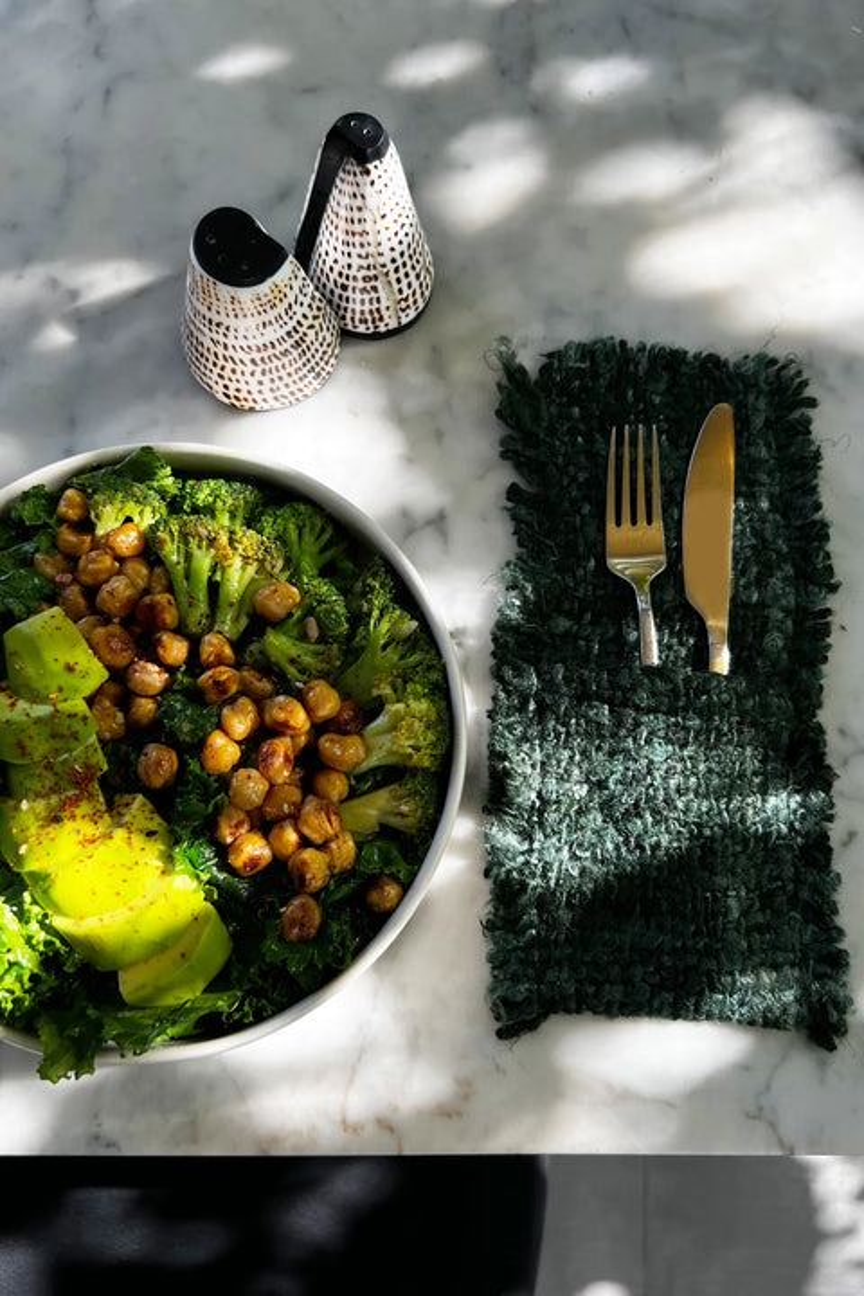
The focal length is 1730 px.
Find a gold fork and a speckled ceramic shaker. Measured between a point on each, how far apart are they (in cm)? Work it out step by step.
Gold fork: at (636, 533), depth ≈ 73.5 cm
Speckled ceramic shaker: at (364, 231), depth ≈ 70.5 cm
Offset across the image ≈ 16.7 cm
Depth offset = 73.5 - 70.5 = 3.0 cm
Straight-line distance = sqrt(offset across the image^2 + depth offset^2) = sqrt(16.7^2 + 3.0^2) = 17.0 cm
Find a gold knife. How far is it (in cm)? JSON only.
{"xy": [711, 531], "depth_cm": 73.4}
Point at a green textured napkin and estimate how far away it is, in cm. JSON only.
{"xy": [668, 749], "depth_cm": 72.9}
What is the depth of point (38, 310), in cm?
79.4
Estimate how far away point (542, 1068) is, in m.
0.722
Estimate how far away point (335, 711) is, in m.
0.695
